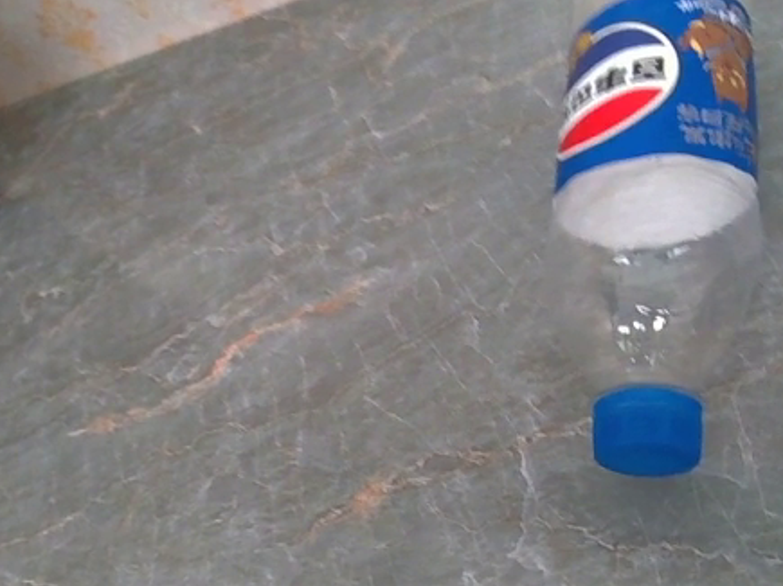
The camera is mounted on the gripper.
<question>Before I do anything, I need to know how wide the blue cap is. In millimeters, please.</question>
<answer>30 mm</answer>
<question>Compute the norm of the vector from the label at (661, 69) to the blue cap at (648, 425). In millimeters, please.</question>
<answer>123 mm</answer>
